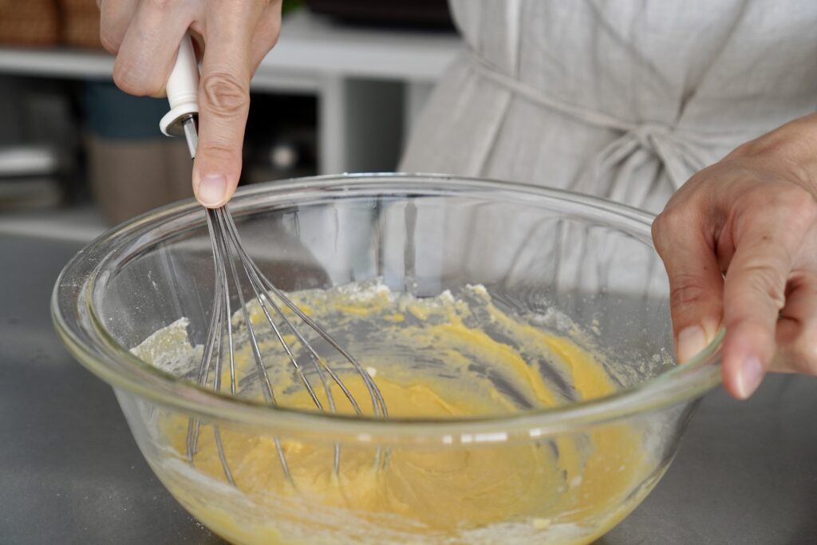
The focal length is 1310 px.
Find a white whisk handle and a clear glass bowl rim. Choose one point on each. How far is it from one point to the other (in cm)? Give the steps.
White whisk handle: pixel (181, 89), depth: about 57.2 cm
Clear glass bowl rim: pixel (355, 428), depth: about 44.5 cm
Difference in the image plane: about 15.5 cm
Depth difference = 57.2 - 44.5 = 12.7 cm
Total distance = sqrt(difference in the image plane^2 + depth difference^2) = sqrt(15.5^2 + 12.7^2) = 20.0 cm
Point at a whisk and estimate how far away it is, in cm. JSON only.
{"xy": [262, 290], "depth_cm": 62.1}
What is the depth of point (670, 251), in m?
0.54
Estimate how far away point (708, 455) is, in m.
0.60
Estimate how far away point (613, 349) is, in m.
0.62
